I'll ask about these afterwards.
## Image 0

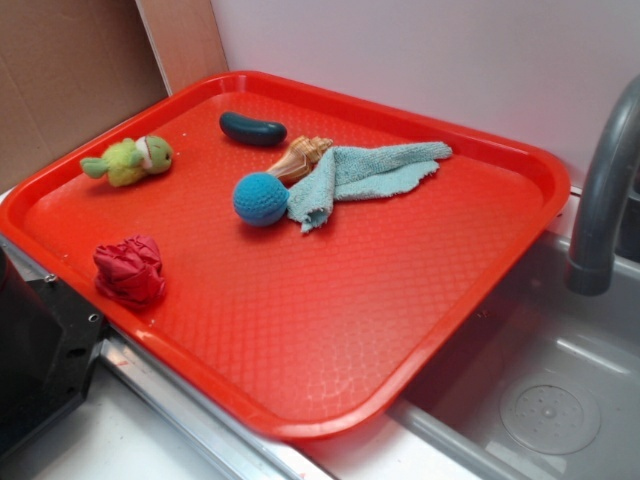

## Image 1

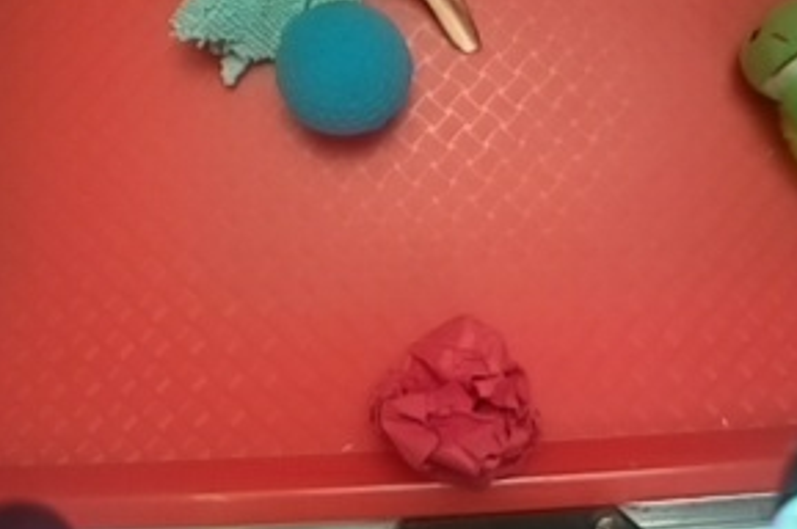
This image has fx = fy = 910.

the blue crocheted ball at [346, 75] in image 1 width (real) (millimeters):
40
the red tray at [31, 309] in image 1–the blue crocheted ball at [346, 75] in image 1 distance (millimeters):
125
